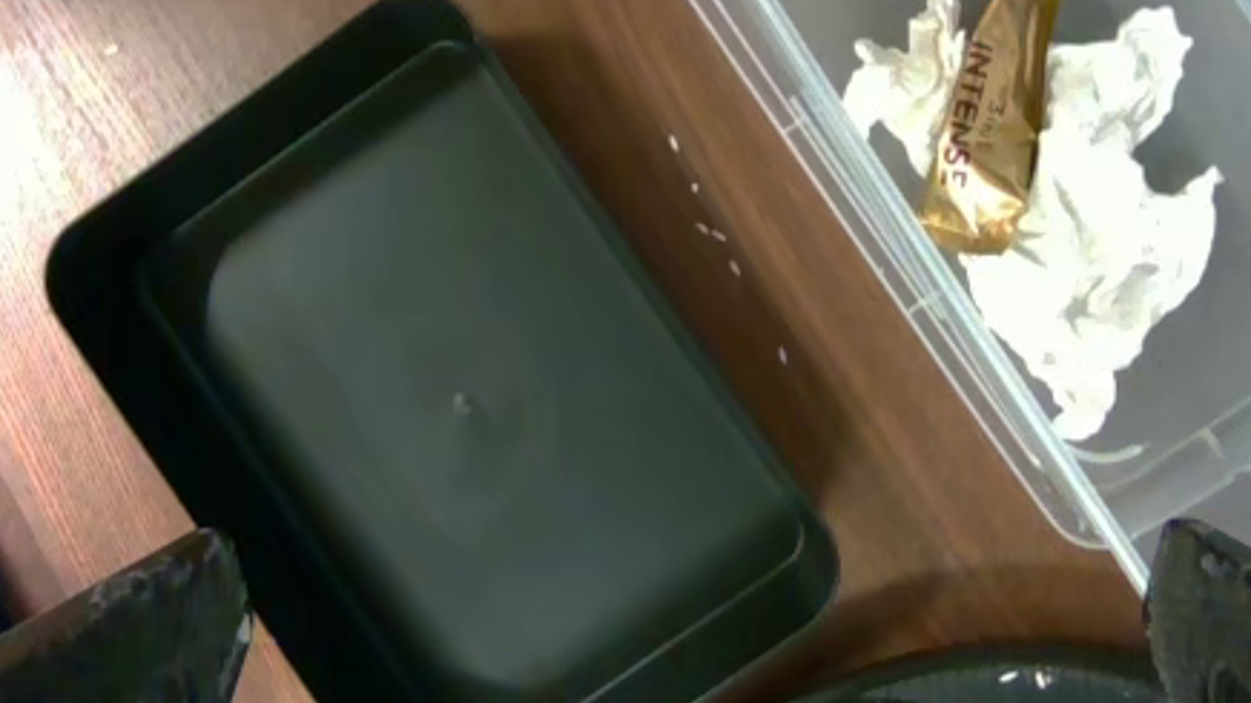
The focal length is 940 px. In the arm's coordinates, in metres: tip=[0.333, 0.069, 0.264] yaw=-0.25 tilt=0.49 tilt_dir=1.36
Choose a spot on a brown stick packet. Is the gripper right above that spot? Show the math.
Brown stick packet: at (979, 176)
Spot straight below the gripper: (715, 356)
Error right in the image ≈ 0.094 m
Error up in the image ≈ 0.068 m
Image right, in the arm's axes = (cos(yaw), sin(yaw)) = (cos(-0.25), sin(-0.25)) = (0.969, -0.247)
Image up, in the arm's axes = (-sin(yaw), cos(yaw)) = (0.247, 0.969)
Move = error right · image right + error up · image up = 0.094 · (0.969, -0.247) + 0.068 · (0.247, 0.969) = (0.108, 0.043) m
Goal = tip + move = (0.333, 0.069) + (0.108, 0.043) = (0.441, 0.112) m
Length of the move = √(0.108² + 0.043²) = 0.116 m
Lined up (within 0.02 m)? 0.116 ≥ 0.02, so no
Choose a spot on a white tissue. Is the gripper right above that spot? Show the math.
White tissue: at (1100, 268)
Spot straight below the gripper: (715, 356)
Error right in the image ≈ 0.140 m
Error up in the image ≈ 0.036 m
Image right, in the arm's axes = (cos(yaw), sin(yaw)) = (cos(-0.25), sin(-0.25)) = (0.969, -0.247)
Image up, in the arm's axes = (-sin(yaw), cos(yaw)) = (0.247, 0.969)
Move = error right · image right + error up · image up = 0.140 · (0.969, -0.247) + 0.036 · (0.247, 0.969) = (0.145, 0.000) m
Goal = tip + move = (0.333, 0.069) + (0.145, 0.000) = (0.478, 0.069) m
Length of the move = √(0.145² + 0.000²) = 0.145 m
Lined up (within 0.02 m)? 0.145 ≥ 0.02, so no
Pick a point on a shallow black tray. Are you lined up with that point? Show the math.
Shallow black tray: at (406, 374)
Spot straight below the gripper: (715, 356)
Error right in the image ≈ -0.123 m
Error up in the image ≈ -0.009 m
Image right, in the arm's axes = (cos(yaw), sin(yaw)) = (cos(-0.25), sin(-0.25)) = (0.969, -0.247)
Image up, in the arm's axes = (-sin(yaw), cos(yaw)) = (0.247, 0.969)
Move = error right · image right + error up · image up = -0.123 · (0.969, -0.247) + (-0.009) · (0.247, 0.969) = (-0.121, 0.022) m
Goal = tip + move = (0.333, 0.069) + (-0.121, 0.022) = (0.212, 0.091) m
Length of the move = √((-0.121)² + 0.022²) = 0.123 m
Lined up (within 0.02 m)? 0.123 ≥ 0.02, so no
